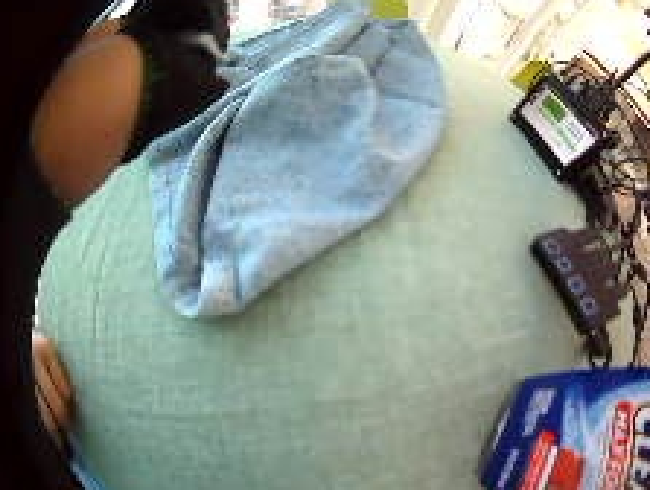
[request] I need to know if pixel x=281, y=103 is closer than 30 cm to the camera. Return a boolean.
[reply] True
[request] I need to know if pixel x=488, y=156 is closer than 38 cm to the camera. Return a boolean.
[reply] True
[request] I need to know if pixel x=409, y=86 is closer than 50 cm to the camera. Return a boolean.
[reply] True
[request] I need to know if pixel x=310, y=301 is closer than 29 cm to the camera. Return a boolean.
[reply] True
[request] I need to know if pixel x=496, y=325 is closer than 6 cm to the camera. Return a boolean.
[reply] False
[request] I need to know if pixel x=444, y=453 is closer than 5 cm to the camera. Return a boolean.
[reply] False
